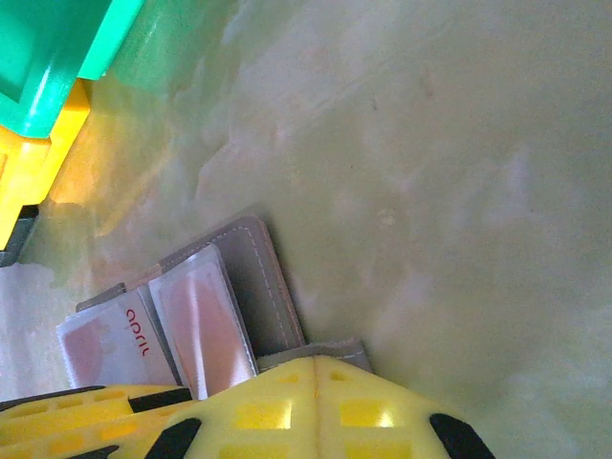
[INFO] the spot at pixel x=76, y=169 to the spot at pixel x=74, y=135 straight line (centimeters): 1.9
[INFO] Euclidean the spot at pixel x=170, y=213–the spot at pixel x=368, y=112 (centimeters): 8.9
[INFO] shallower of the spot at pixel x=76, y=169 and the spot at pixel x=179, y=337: spot at pixel x=179, y=337
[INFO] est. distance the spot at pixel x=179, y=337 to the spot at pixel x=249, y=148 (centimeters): 6.7
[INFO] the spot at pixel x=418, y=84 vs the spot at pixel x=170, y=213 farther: spot at pixel x=170, y=213
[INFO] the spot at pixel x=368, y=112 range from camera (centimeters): 8.1
